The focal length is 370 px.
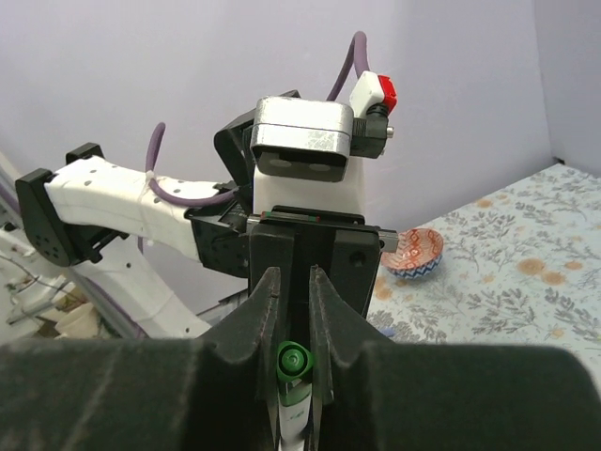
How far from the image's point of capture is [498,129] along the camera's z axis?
0.783 metres

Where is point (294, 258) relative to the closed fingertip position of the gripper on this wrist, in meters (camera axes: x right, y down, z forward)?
(-0.002, -0.004, 0.037)

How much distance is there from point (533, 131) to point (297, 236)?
2.705 ft

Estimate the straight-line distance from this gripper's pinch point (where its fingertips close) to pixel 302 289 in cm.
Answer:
5.0

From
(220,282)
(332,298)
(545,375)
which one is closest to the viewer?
(545,375)

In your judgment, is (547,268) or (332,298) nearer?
(332,298)

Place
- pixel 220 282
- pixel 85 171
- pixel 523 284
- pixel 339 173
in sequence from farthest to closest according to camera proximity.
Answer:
1. pixel 220 282
2. pixel 523 284
3. pixel 85 171
4. pixel 339 173

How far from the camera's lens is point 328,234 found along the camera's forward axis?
0.184 metres

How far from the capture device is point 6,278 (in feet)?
4.044

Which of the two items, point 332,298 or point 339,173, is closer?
point 332,298

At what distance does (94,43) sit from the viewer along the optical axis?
0.616 m

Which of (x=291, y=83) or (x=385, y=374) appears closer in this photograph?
(x=385, y=374)

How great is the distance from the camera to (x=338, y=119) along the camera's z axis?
15.2 centimetres

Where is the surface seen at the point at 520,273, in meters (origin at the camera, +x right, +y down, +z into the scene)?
(0.349, 0.070, 0.581)

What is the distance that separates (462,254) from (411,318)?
171mm

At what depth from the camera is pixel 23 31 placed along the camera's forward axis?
23.41 inches

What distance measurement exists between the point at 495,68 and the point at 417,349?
0.856 m

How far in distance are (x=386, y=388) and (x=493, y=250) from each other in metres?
0.701

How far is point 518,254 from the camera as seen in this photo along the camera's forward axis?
619 millimetres

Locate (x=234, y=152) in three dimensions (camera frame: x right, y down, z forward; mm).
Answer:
(-48, -55, 266)

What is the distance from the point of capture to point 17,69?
617 mm

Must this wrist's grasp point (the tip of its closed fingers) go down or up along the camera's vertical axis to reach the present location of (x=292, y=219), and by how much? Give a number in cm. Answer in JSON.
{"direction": "up", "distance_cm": 2.4}

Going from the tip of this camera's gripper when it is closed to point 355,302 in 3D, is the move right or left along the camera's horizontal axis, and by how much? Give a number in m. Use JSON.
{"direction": "right", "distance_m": 0.028}

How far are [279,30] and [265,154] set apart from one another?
1.917 ft

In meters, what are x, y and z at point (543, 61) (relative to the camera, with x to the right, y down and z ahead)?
(0.484, -0.335, 0.728)

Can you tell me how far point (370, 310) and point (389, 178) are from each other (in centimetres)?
29.9

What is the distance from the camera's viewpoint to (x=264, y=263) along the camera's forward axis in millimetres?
180
